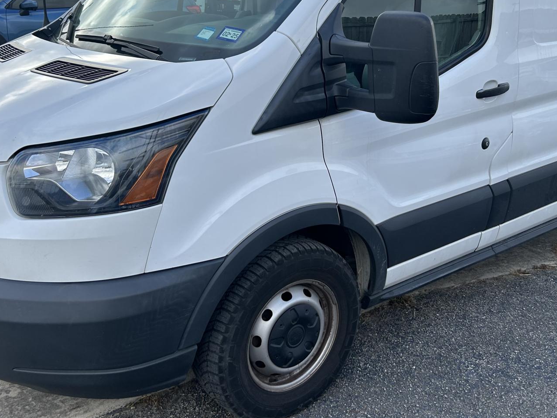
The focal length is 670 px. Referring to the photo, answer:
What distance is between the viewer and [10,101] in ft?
7.63

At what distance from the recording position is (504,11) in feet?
9.83

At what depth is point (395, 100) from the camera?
2234 mm

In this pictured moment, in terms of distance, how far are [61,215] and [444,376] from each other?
5.96 ft

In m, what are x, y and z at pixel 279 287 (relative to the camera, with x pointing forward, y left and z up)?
(2.47, 0.00, -0.29)

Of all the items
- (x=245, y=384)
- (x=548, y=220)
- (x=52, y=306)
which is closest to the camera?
(x=52, y=306)

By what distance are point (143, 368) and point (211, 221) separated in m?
0.53

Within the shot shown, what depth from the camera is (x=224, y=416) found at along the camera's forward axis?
2.75m

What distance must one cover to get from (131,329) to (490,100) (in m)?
1.88

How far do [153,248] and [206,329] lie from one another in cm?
42

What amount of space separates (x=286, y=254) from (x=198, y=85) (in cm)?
68

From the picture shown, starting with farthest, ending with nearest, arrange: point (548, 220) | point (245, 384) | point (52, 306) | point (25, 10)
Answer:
point (25, 10) → point (548, 220) → point (245, 384) → point (52, 306)

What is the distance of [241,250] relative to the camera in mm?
2291

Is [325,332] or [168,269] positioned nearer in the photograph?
[168,269]

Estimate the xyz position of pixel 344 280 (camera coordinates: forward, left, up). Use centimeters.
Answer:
(266, -26, -28)

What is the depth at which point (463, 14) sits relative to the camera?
2908 millimetres

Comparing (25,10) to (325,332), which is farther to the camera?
(25,10)

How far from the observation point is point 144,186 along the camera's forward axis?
6.94 feet

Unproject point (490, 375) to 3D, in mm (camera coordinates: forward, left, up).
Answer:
(3006, -958, -750)

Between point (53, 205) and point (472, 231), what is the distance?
1.95 meters

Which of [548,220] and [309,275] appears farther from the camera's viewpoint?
[548,220]

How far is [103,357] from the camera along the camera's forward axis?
7.19ft

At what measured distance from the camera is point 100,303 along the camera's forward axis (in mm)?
2120
